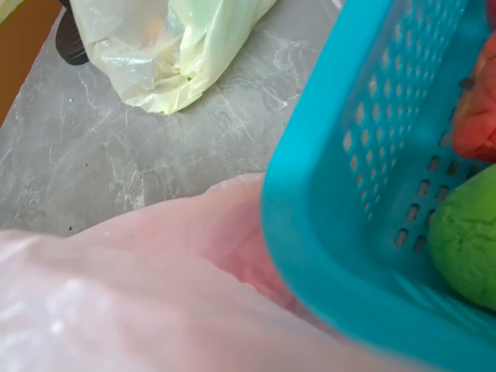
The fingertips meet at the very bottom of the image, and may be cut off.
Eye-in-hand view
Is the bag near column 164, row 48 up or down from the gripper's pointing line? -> up
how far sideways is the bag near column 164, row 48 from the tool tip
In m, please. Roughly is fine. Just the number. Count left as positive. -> 0.04
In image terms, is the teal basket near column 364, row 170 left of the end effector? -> No.
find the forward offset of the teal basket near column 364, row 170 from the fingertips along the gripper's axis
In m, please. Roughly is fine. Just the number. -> 0.05
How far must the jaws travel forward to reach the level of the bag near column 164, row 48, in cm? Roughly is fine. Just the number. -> 18
